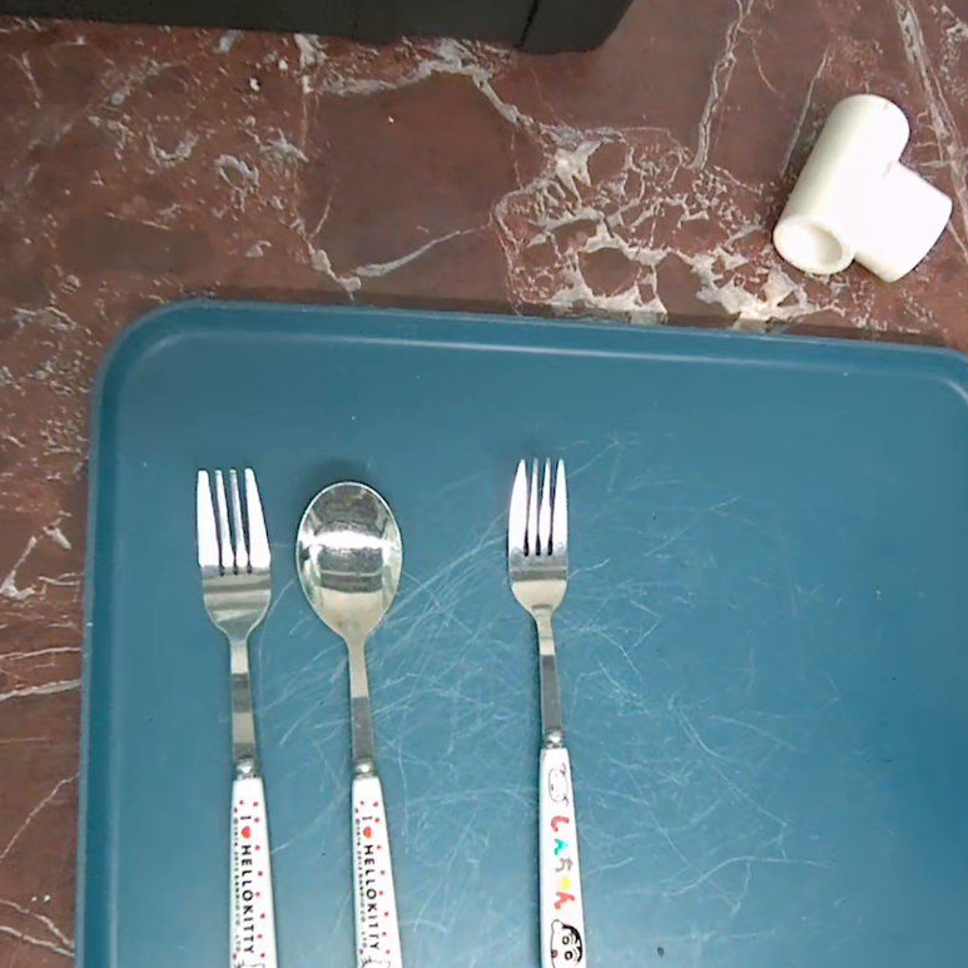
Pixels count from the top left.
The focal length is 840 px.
sensor-to-white pipe fitting distance (inches)	14
